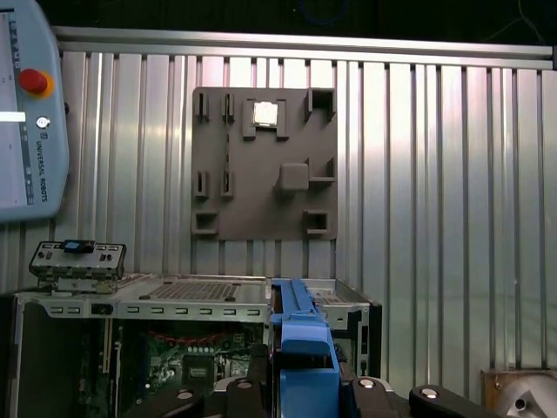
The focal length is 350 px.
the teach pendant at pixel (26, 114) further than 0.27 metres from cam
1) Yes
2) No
1)
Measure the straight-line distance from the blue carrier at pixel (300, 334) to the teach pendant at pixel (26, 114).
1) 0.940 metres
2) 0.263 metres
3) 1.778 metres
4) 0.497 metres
4)
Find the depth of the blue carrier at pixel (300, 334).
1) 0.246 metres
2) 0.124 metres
2)
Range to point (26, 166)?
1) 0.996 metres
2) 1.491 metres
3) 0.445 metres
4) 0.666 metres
3)
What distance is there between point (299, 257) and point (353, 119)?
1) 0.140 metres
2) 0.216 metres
2)
